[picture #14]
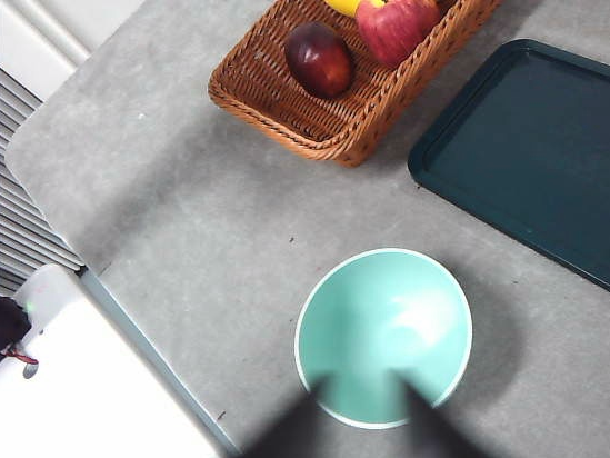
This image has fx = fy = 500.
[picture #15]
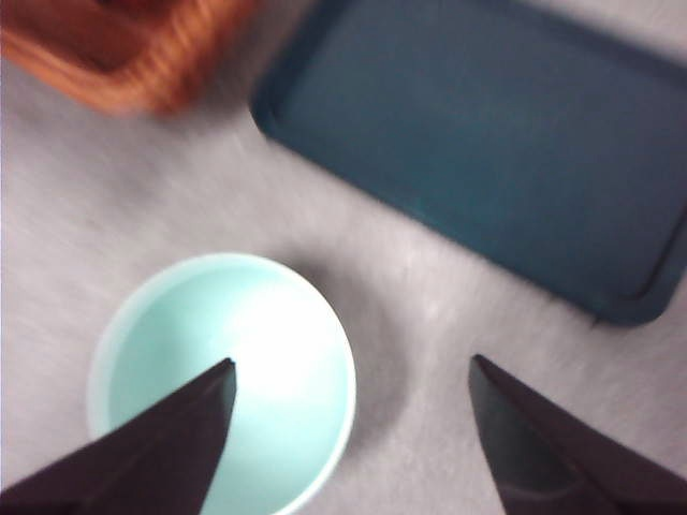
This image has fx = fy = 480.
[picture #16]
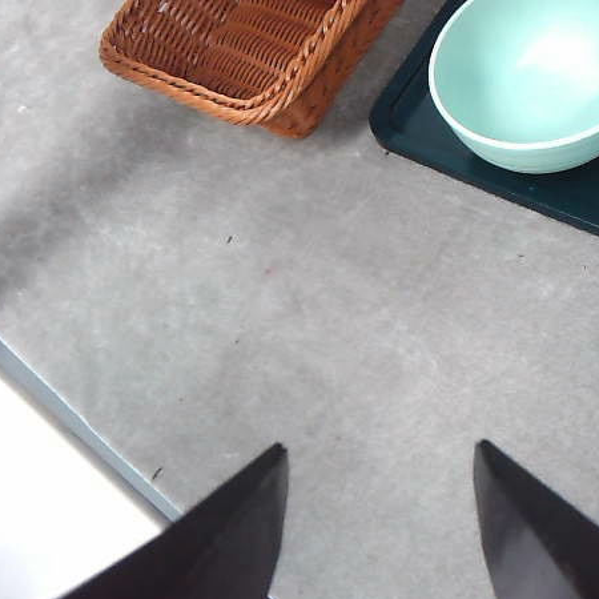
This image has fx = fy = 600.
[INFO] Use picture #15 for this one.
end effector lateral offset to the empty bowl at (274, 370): Left: 4.4cm.
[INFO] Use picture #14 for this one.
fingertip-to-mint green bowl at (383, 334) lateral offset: Right: 1.8cm.
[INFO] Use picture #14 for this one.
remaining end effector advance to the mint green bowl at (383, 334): 22.9cm.
